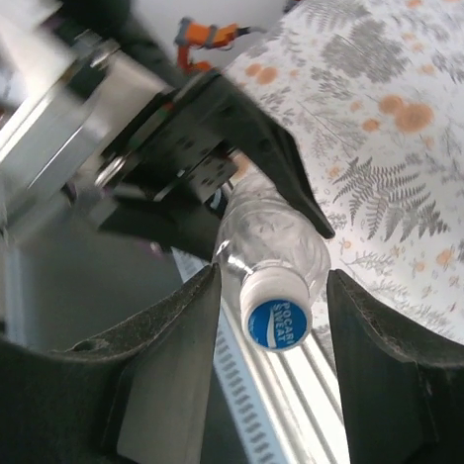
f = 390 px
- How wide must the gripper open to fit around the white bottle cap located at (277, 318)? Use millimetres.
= 28
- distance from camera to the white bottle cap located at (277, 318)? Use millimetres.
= 159
